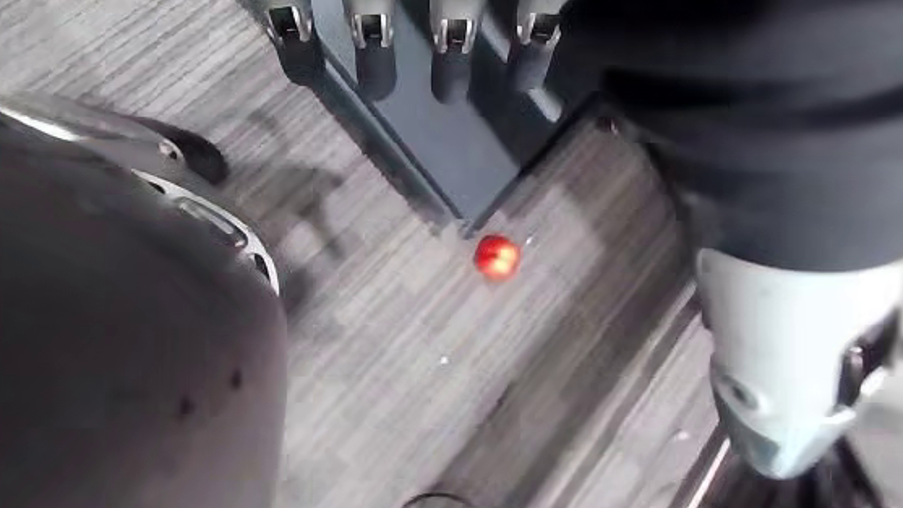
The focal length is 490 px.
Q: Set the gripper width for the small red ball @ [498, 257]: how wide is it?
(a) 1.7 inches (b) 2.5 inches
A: (b) 2.5 inches
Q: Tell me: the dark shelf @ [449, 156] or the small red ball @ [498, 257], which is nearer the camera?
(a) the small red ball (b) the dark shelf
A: (b) the dark shelf
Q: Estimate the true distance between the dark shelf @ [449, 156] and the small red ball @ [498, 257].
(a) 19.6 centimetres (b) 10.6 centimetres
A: (a) 19.6 centimetres
